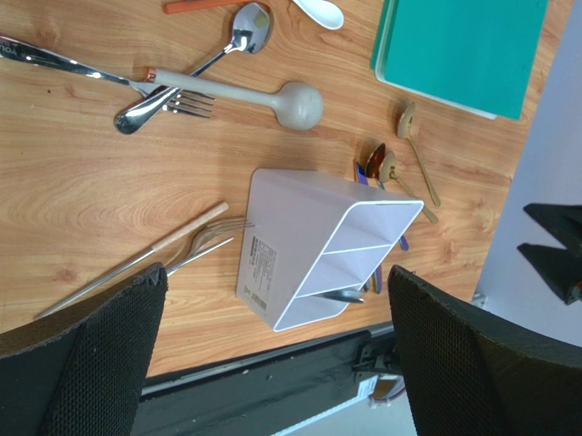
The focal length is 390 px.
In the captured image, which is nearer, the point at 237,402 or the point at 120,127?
the point at 120,127

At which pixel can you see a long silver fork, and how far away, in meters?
[39,52], 0.250 meters

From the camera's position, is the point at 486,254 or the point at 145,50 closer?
the point at 145,50

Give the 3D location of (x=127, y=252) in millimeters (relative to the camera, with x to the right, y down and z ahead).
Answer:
(-141, 30, 332)

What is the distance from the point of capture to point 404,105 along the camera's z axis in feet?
1.65

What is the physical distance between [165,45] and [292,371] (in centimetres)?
41.4

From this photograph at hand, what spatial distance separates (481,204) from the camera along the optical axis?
2.352ft

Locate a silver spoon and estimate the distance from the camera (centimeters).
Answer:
[252,30], 34.0 centimeters

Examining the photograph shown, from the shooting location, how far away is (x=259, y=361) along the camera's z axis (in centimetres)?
48.2

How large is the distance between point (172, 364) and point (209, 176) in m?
0.20

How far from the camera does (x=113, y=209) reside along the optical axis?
0.31 metres

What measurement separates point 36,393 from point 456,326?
0.286 feet

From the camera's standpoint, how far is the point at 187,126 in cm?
33.2

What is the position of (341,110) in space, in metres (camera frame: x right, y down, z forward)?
(0.055, -0.118, 0.437)

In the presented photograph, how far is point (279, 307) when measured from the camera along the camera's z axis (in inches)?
14.15

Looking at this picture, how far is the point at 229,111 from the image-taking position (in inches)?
13.90

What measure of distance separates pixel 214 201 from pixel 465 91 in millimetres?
376

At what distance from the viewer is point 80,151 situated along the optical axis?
287 mm

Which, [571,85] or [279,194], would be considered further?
[571,85]
